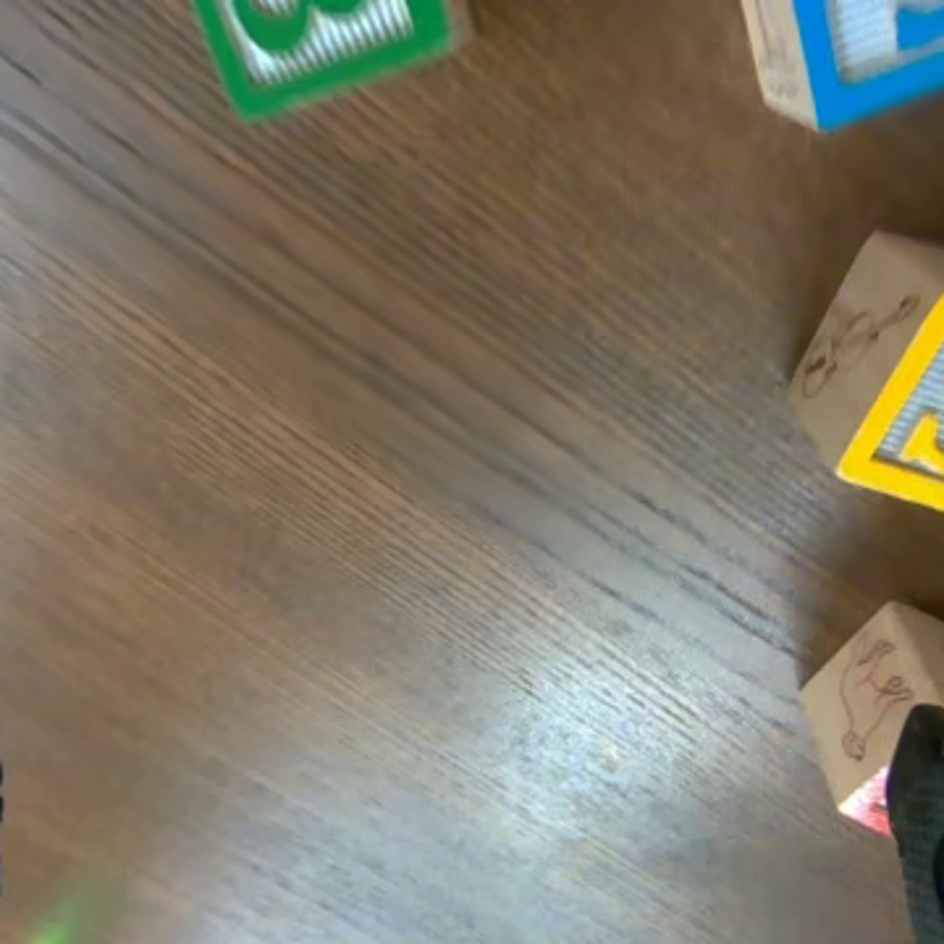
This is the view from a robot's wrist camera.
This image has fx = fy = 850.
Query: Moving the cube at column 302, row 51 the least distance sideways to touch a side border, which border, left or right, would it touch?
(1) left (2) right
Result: 1
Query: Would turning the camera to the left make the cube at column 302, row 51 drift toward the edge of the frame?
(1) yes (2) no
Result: 2
